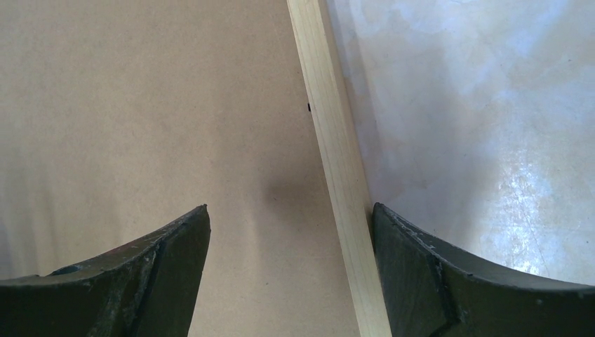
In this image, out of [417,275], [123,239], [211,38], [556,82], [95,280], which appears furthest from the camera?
[123,239]

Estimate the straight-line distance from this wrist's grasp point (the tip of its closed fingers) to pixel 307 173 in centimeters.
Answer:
2.5

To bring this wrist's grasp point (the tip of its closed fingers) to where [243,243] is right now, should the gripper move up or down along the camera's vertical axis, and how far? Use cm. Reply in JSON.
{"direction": "down", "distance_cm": 2.4}

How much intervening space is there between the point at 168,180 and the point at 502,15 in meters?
0.202

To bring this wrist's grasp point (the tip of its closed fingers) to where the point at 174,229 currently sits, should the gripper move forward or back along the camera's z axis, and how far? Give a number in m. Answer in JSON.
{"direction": "back", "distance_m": 0.040}

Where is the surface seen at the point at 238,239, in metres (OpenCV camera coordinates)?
(-0.036, 0.041, 0.183)

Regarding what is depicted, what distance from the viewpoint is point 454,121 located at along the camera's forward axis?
0.134m

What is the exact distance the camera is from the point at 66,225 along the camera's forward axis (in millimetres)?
261

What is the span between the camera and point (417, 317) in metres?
0.092

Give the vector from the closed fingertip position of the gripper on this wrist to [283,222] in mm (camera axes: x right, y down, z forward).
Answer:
(-4, 9, 23)

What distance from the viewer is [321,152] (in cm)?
14.2

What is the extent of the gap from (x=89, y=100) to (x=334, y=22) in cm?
20.0

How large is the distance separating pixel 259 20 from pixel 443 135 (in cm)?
11.4

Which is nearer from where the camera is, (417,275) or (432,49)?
(417,275)

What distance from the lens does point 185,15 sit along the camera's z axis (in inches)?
7.36

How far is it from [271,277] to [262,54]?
12.7 cm

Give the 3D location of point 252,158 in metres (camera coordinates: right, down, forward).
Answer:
(-0.026, -0.007, 0.174)

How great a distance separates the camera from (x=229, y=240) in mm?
186

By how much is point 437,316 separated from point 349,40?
0.125 m

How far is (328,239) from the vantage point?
16.3 cm

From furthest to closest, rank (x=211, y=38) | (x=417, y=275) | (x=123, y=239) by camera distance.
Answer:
1. (x=123, y=239)
2. (x=211, y=38)
3. (x=417, y=275)

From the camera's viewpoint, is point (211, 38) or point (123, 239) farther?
point (123, 239)

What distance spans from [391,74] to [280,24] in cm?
6.6

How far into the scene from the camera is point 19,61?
27.4cm

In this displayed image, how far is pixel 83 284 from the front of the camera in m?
0.059

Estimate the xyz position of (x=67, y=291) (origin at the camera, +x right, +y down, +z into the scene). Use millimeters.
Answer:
(-42, 22, 55)

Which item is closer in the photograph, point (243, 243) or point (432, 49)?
point (432, 49)
